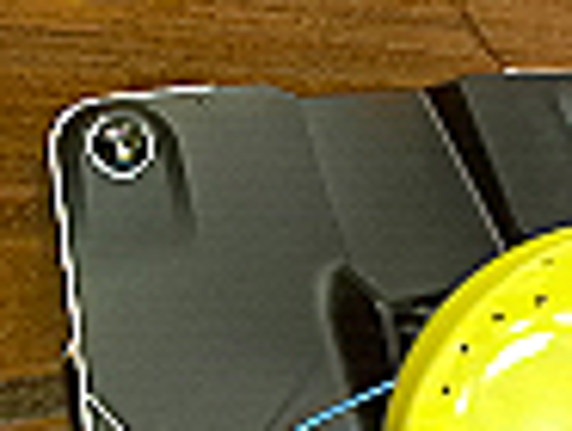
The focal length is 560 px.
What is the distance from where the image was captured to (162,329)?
418 mm

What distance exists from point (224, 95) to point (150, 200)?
0.12m

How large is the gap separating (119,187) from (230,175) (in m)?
0.09

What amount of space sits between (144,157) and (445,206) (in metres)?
0.30

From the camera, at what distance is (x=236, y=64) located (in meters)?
0.73

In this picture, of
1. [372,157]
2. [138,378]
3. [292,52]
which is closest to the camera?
[138,378]

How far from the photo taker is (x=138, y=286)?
427 millimetres

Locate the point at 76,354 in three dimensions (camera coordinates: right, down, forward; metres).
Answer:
(-0.149, 0.099, 0.395)

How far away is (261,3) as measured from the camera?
778 mm

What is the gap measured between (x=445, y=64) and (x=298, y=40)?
0.22 m

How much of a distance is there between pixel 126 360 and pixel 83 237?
0.331 feet

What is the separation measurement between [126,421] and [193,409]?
0.05 meters

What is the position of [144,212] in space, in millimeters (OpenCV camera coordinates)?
(-114, -2, 450)

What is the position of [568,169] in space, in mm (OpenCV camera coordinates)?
(299, -49, 590)

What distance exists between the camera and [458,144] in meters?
0.60

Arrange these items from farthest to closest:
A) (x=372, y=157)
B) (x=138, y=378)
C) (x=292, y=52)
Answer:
(x=292, y=52) > (x=372, y=157) > (x=138, y=378)

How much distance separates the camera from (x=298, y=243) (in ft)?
1.54

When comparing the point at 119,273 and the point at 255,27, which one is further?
the point at 255,27

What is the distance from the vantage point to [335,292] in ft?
1.49

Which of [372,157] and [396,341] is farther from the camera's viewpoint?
[372,157]

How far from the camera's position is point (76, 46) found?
706mm

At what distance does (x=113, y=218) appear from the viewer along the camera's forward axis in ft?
1.45

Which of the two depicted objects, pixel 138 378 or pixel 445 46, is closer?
pixel 138 378
